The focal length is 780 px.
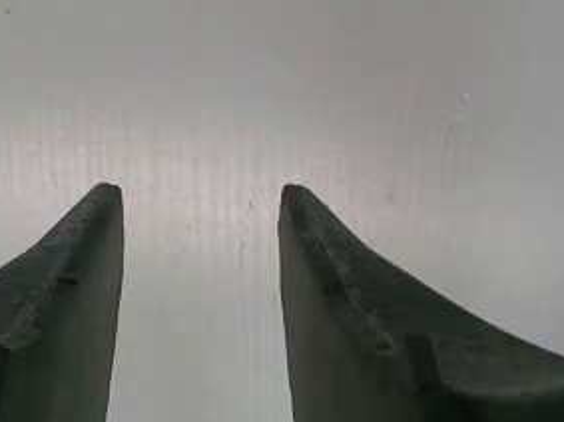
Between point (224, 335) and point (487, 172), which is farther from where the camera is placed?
point (224, 335)

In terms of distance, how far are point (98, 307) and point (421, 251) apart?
0.194 meters

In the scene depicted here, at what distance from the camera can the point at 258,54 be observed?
0.262 meters

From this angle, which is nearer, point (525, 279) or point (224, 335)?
point (525, 279)

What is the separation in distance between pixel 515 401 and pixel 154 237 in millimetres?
269

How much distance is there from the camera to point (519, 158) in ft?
0.874

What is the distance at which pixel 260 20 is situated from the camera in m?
0.257

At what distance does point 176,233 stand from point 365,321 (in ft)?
0.729

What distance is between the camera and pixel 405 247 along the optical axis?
0.290 m

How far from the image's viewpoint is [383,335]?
8.2cm

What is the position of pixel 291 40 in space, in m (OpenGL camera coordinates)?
(0.003, 0.057, -0.258)

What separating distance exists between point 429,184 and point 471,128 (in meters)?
0.025

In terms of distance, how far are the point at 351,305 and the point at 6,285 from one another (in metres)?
0.041

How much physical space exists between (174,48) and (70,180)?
7.2cm

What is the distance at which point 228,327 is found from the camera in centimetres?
32.1

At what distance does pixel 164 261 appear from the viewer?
310 millimetres

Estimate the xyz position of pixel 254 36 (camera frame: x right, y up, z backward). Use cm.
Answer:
(-0.9, 5.9, -25.9)

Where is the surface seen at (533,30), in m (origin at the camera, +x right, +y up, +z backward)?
(0.078, 0.056, -0.245)

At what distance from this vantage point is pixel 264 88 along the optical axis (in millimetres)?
268

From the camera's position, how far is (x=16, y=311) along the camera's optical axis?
86 millimetres
